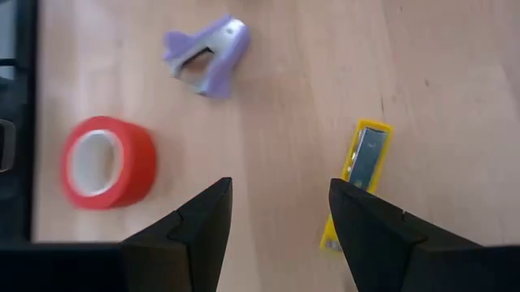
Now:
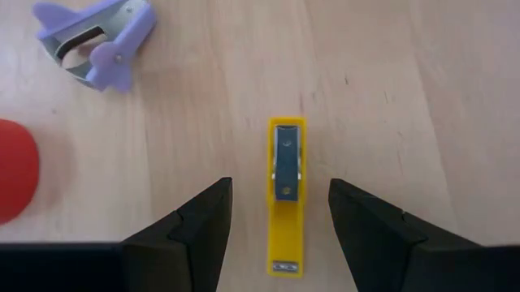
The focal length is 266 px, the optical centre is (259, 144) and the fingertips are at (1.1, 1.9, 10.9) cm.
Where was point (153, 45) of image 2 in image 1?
[247, 59]
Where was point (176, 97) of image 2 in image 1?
[267, 102]
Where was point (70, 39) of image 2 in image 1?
[187, 59]
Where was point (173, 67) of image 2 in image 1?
[265, 76]
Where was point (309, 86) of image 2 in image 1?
[390, 90]
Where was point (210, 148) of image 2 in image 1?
[298, 146]
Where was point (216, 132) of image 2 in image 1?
[303, 132]
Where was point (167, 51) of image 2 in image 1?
[259, 63]
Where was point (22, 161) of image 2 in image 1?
[144, 157]
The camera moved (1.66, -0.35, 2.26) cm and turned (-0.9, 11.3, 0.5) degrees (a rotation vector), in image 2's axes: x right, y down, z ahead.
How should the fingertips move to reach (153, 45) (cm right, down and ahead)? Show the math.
Match in image 1: (247, 59)
Lens distortion: small
Without the rotation = (247, 59) rotated by (0.9, -11.3, -0.5) degrees = (192, 52)
Shift in x = 192 - 153 = 39 px
Pixels from centre = 192 - 259 = -67 px
Depth = (focal length · move right - pixels from centre · move ahead) / shift = (266 · 1.66 - (-67) · 2.26) / 39 = (441.56 - (-151.42)) / 39 = 592.98 / 39 = 15.2 cm
Right of the camera = (x - centre x) · depth / focal length = (153 - 259) · 15.2 / 266 = -6.1 cm
Down from the camera = (y - centre y) · depth / focal length = (45 - 144) · 15.2 / 266 = -5.7 cm
From the fingertips = (right, down, depth) - fingertips = (-6.1, -5.7, 15.2) - (1.1, 1.9, 10.9) = (-7.2, -7.6, 4.3) cm
Would the fingertips close on that exact spot? no
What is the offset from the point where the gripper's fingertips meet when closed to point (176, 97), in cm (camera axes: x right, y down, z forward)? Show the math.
Match in image 1: (267, 102)
Lens distortion: small
Without the rotation = (267, 102) rotated by (0.9, -11.3, -0.5) degrees = (214, 97)
Shift in x = 214 - 176 = 38 px
Pixels from centre = 214 - 259 = -45 px
Depth = (focal length · move right - pixels from centre · move ahead) / shift = (266 · 1.66 - (-45) · 2.26) / 38 = (441.56 - (-101.7)) / 38 = 543.26 / 38 = 14.3 cm
Right of the camera = (x - centre x) · depth / focal length = (176 - 259) · 14.3 / 266 = -4.5 cm
Down from the camera = (y - centre y) · depth / focal length = (97 - 144) · 14.3 / 266 = -2.5 cm
From the fingertips = (right, down, depth) - fingertips = (-4.5, -2.5, 14.3) - (1.1, 1.9, 10.9) = (-5.6, -4.4, 3.4) cm
Would the fingertips close on that exact spot? no
